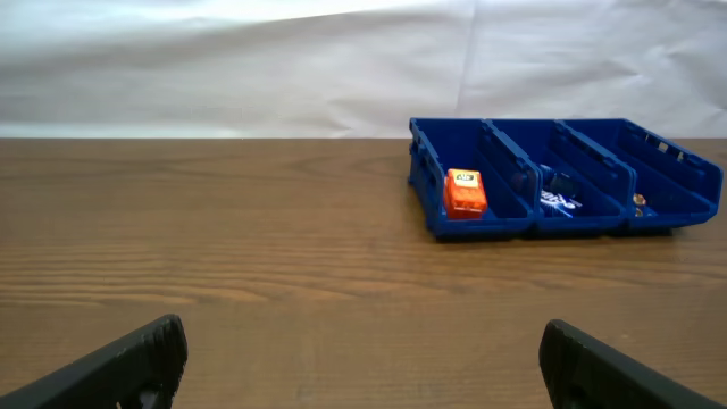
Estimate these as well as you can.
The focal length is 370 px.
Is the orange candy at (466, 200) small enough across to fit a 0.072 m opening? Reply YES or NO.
YES
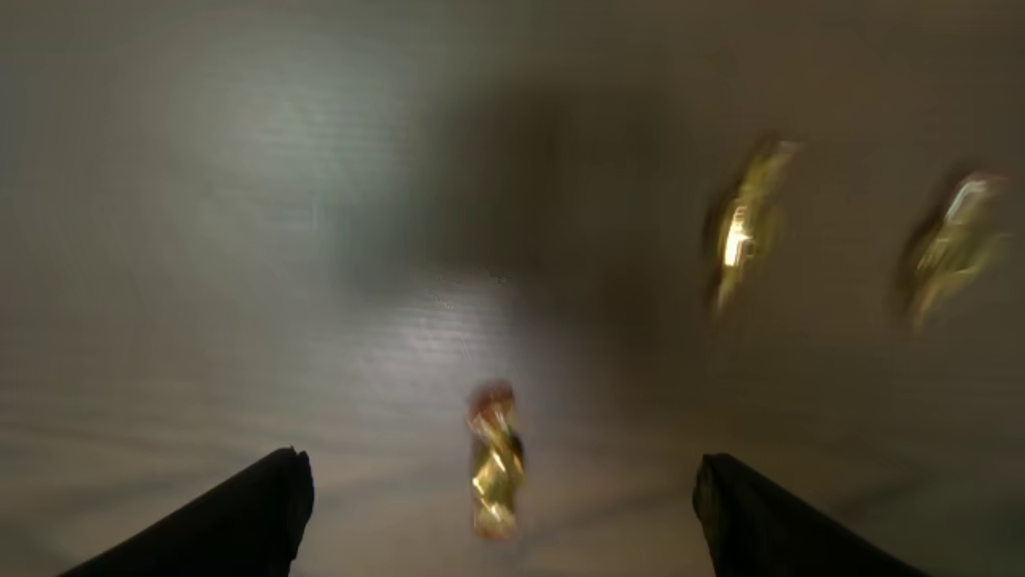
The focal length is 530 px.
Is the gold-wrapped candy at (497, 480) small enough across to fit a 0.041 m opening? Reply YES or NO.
YES
